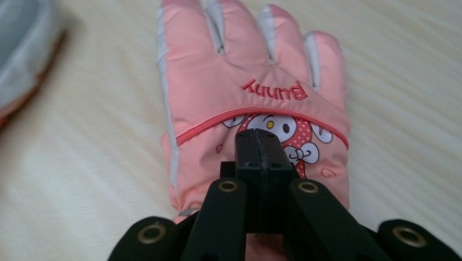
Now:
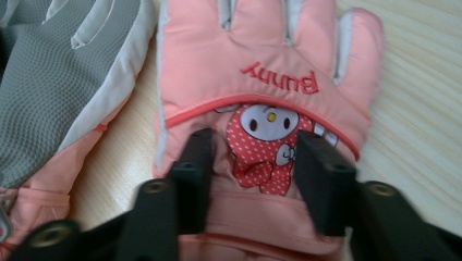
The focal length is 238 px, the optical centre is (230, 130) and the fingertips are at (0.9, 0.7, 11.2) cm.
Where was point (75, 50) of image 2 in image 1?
out of view
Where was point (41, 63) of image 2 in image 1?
out of view
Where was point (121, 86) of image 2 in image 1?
[17, 84]
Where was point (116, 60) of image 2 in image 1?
[8, 60]
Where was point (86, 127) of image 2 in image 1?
out of view
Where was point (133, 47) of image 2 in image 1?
[31, 49]
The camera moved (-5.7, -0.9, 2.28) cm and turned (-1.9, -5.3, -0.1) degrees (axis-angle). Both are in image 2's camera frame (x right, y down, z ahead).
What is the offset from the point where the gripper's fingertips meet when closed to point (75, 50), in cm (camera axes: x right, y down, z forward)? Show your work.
In image 1: out of view, so can't triangulate
Depth ≈ 12.9 cm
Right of the camera = (x − centre x) × depth / focal length = (75 − 230) × 12.9 / 238 = -8.4 cm
Down from the camera = (y − centre y) × depth / focal length = (50 − 130) × 12.9 / 238 = -4.3 cm
Offset = (right, down, depth) − fingertips = (-8.4, -4.3, 12.9) − (0.9, 0.7, 11.2) = (-9.3, -5.0, 1.7) cm
Between the fingers? no
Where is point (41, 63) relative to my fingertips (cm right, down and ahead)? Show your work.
In image 1: out of view, so can't triangulate
Depth ≈ 11.8 cm
Right of the camera ≈ -9.5 cm
Down from the camera ≈ -3.4 cm
Offset = (right, down, depth) − fingertips = (-9.5, -3.4, 11.8) − (0.9, 0.7, 11.2) = (-10.4, -4.1, 0.6) cm
Between the fingers? no
